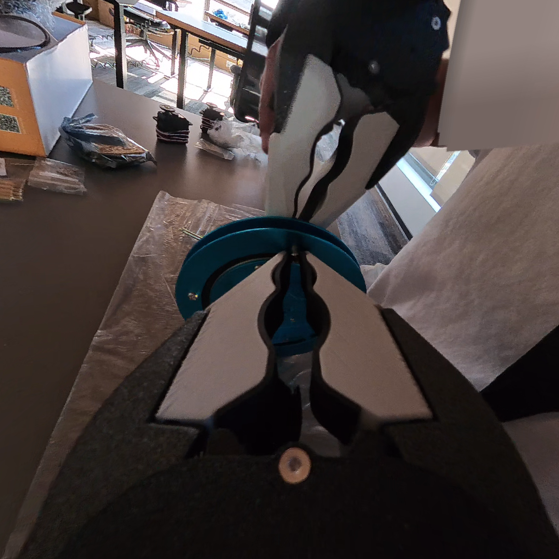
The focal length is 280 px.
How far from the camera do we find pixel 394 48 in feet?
0.477

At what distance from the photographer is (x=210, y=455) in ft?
0.190

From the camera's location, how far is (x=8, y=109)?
0.291 m

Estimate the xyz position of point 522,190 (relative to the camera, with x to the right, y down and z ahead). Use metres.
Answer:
(0.158, -0.057, 0.172)

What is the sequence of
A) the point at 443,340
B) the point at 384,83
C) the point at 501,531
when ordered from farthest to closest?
1. the point at 443,340
2. the point at 384,83
3. the point at 501,531

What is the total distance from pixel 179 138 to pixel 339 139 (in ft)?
1.217

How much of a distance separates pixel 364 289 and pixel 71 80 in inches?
19.95

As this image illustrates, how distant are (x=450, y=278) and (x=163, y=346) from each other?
0.209m

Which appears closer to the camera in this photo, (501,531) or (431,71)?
(501,531)

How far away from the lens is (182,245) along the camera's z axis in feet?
0.964

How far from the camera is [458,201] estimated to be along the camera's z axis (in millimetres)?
220

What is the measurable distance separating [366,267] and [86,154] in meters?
0.349

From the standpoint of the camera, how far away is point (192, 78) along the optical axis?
12.295 feet

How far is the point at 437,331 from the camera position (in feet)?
0.689

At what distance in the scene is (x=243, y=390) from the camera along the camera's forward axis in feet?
0.227

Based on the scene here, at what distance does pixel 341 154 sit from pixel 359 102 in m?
0.033

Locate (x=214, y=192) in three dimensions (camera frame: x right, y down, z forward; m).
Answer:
(-0.084, -0.115, 0.390)

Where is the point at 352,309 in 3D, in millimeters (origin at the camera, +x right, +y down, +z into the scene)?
(25, 10, 94)

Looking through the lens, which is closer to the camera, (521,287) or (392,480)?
(392,480)

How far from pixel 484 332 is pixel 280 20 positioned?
218 millimetres

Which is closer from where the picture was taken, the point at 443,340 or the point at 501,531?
the point at 501,531

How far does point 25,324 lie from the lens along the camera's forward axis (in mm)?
195

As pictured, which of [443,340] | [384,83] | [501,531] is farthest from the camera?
[443,340]
